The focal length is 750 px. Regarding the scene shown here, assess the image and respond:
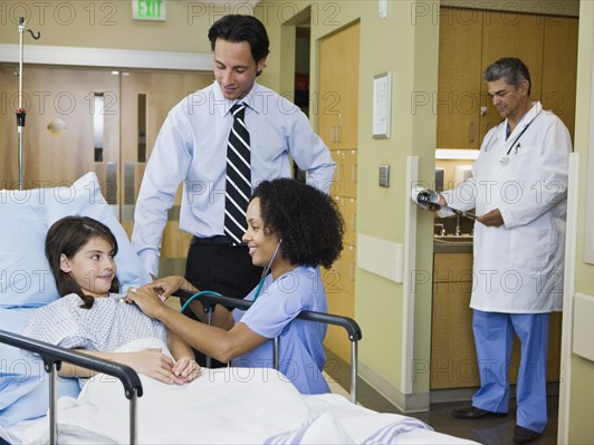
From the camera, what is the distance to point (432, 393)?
3.92 meters

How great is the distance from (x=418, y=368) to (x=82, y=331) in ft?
7.33

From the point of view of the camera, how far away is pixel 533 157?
3.49 meters

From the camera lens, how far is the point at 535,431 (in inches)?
135

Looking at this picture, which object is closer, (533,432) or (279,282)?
(279,282)

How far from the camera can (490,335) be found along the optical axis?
145 inches

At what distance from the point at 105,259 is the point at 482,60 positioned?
8.47 ft

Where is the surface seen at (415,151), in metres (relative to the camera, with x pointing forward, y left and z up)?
(3.72, -0.59, 0.35)

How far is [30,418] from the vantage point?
198cm

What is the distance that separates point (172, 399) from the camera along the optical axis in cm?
176

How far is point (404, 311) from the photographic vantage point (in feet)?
12.4

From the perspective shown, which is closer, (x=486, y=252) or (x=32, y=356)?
(x=32, y=356)

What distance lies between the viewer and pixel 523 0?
4.06 metres

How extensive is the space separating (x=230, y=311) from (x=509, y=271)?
159 cm

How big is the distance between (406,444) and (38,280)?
4.16ft

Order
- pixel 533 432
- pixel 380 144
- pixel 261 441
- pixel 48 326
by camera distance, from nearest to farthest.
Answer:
pixel 261 441 → pixel 48 326 → pixel 533 432 → pixel 380 144

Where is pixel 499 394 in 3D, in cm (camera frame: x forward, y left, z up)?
(367, -98, -84)

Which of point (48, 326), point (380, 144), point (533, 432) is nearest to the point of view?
point (48, 326)

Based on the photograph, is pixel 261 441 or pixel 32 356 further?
pixel 32 356

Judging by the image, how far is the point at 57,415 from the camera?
173cm

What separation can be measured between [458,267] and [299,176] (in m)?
2.37

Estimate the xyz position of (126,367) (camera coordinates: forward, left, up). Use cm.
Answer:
(148, 33, -28)

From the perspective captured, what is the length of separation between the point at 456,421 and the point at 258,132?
1.92 meters
